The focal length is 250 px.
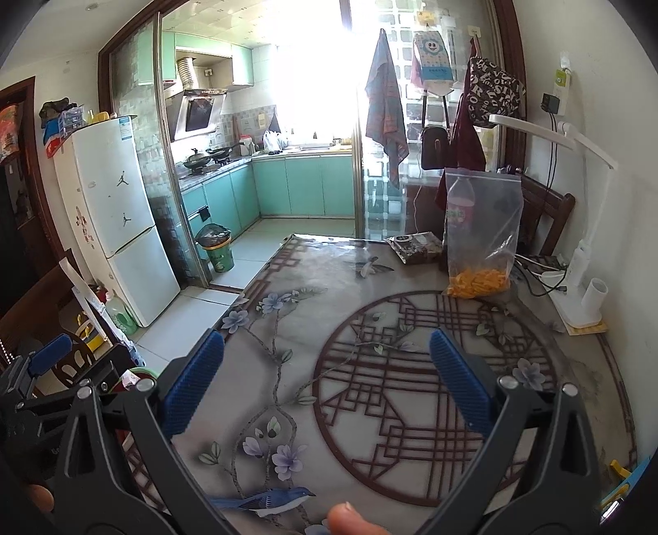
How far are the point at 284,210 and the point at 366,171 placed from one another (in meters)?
1.959

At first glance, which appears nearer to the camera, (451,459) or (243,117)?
(451,459)

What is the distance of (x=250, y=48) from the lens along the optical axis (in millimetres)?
2363

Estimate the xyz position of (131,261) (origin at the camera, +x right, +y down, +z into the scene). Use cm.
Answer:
(-133.4, 2.6, 134.1)

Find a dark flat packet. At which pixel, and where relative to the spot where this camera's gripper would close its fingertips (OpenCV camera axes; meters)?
(418, 245), offset (0.232, -0.068, 0.496)

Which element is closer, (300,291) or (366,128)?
(300,291)

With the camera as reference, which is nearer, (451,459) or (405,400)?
(451,459)

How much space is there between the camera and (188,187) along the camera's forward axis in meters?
1.841

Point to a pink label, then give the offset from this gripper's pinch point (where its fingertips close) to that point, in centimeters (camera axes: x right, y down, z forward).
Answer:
[462,213], offset (27.2, -12.6, 32.6)

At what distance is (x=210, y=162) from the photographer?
2370 mm

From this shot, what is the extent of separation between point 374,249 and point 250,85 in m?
3.172

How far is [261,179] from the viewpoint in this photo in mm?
2798

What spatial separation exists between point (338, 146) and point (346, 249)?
2.312 metres

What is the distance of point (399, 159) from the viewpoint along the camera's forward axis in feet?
3.342

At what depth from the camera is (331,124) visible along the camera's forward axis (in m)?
2.705

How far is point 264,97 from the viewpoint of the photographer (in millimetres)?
2741

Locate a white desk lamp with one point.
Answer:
(576, 255)

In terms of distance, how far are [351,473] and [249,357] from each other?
25.9 centimetres

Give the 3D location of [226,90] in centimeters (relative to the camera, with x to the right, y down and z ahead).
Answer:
(-127.6, -212.0, 250.1)

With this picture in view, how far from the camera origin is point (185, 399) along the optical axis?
0.074 meters
